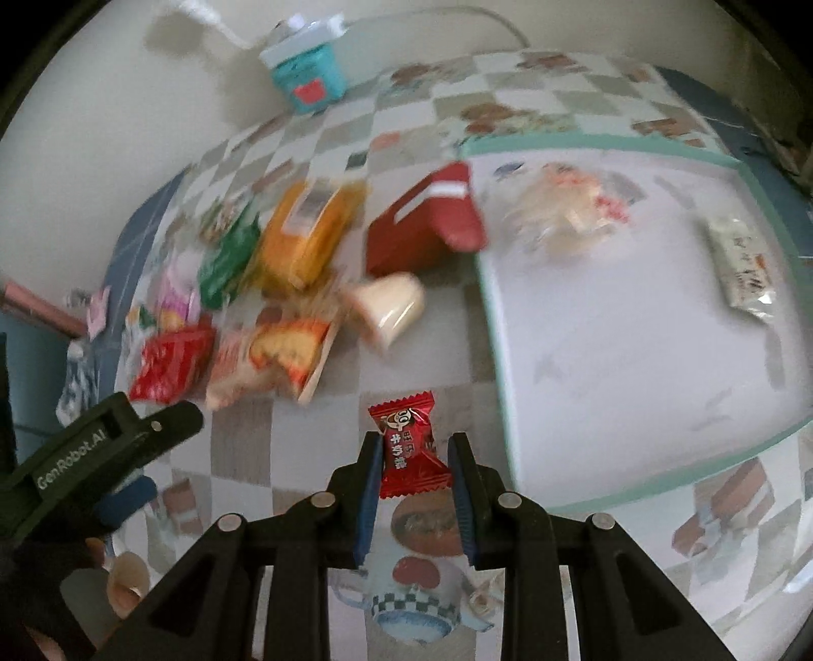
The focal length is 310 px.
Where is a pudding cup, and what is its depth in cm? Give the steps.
Pixel: (391, 310)
Edge pixels: (363, 281), (408, 326)
Apparent span = √((408 - 363)² + (326 - 281)²) = 64 px
Actual span ≈ 3.3 cm
Distance = focal length · actual span / apparent span = 310 · 3.3 / 64 = 16.0 cm
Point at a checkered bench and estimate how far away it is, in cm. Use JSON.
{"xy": [325, 422], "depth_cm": 18.0}
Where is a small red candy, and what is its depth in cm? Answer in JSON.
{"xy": [409, 448], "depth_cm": 11.5}
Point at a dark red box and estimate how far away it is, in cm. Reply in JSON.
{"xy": [424, 223], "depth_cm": 14.6}
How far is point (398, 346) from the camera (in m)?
0.181
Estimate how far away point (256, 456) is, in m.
0.186
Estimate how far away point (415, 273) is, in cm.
19.1
